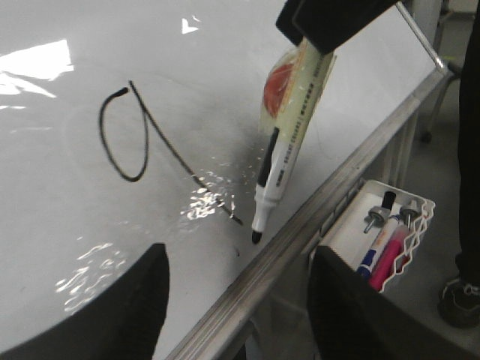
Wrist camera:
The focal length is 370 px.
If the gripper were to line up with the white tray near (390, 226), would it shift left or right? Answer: right
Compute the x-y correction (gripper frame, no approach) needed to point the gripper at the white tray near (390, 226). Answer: 206 millimetres to the right / 179 millimetres down
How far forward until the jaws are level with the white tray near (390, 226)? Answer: 338 millimetres
